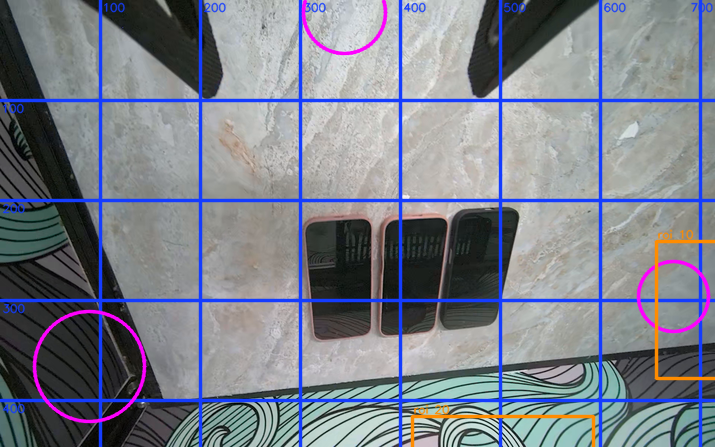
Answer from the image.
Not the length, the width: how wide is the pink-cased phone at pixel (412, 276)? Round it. 7 cm.
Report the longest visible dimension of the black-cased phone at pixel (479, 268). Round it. 15 cm.
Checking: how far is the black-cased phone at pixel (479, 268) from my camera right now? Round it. 30 cm.
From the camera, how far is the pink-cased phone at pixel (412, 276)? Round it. 29 cm.
